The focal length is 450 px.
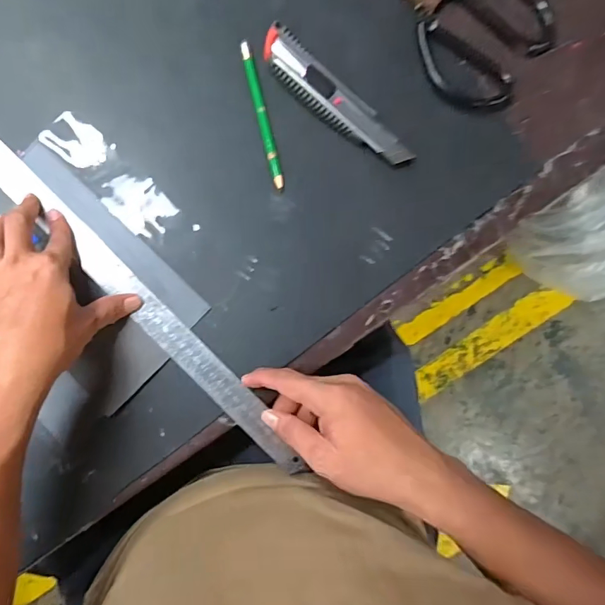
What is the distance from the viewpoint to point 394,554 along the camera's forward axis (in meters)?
0.333

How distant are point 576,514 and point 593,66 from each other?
47.83 inches

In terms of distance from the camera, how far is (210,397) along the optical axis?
388 mm

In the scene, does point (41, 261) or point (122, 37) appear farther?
point (122, 37)

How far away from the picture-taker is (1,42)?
0.367m

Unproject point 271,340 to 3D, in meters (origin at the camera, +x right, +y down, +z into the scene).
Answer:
(-0.032, 0.035, 0.404)

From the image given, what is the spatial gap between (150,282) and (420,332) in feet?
3.214

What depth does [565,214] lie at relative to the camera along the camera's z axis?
3.690 feet

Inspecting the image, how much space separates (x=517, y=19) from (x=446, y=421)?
101.0 centimetres

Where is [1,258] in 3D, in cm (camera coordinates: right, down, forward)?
(-22.8, -3.3, 30.5)

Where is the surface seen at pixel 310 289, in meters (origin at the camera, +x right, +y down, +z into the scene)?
(0.002, -0.011, 0.411)

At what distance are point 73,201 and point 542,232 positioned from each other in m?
1.091

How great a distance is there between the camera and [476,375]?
1297 mm

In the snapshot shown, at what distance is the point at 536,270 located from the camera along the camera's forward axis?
4.069 feet

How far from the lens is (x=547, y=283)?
4.109 ft

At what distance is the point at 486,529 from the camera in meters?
0.330

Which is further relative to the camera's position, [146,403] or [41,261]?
[146,403]

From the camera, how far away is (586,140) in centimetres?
48.1

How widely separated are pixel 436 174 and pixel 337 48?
0.147 meters

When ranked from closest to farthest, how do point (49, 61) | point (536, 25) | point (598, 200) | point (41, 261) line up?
point (41, 261)
point (49, 61)
point (536, 25)
point (598, 200)

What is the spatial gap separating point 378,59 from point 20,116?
329 millimetres

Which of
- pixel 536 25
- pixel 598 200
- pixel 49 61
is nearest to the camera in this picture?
pixel 49 61

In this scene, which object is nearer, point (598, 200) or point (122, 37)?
point (122, 37)
